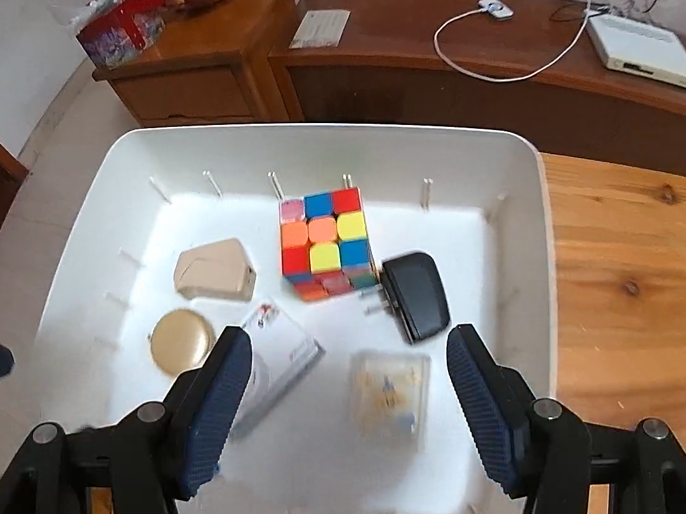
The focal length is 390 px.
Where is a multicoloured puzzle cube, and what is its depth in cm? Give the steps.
Pixel: (325, 242)
Edge pixels: (281, 254), (367, 236)
Apparent size = √((367 − 281)² + (254 − 236)²) = 88 px
Real size ≈ 5.2 cm
Distance = focal length × real size ÷ apparent size = 390 × 5.2 ÷ 88 = 23.0 cm
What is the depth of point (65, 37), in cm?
145.4
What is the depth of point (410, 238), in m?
0.28
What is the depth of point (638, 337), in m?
0.22
